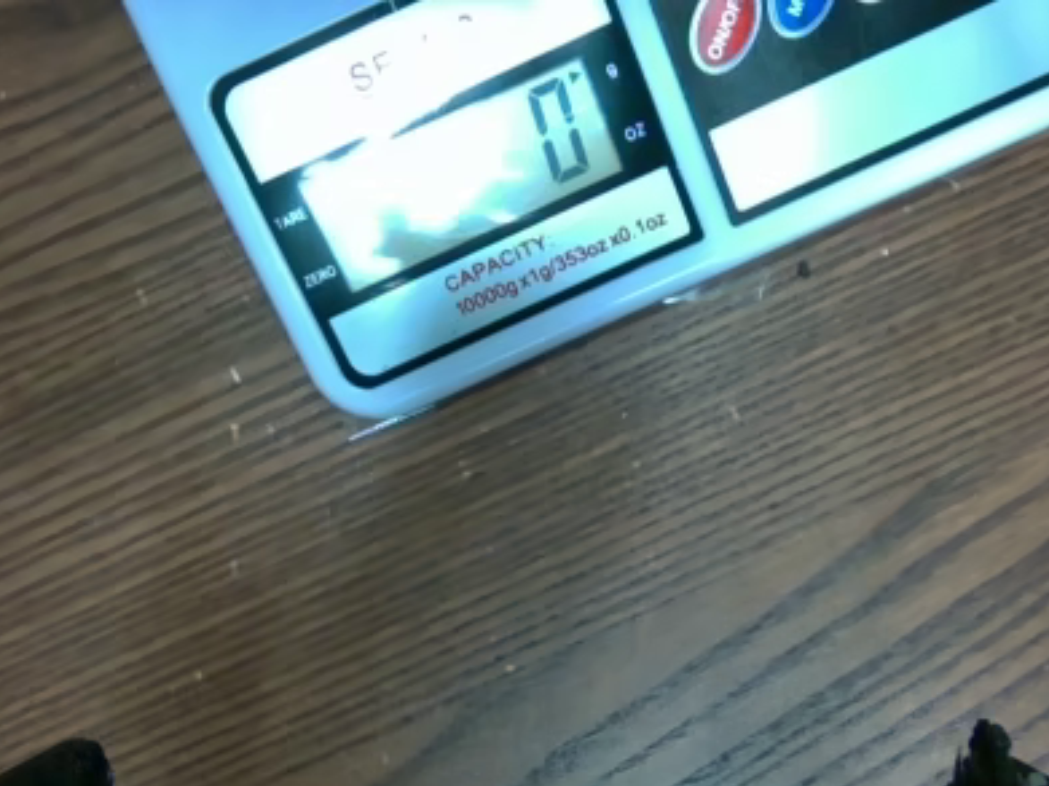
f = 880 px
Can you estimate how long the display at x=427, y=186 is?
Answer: around 0.052 meters
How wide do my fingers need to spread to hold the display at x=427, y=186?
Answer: around 0.020 meters
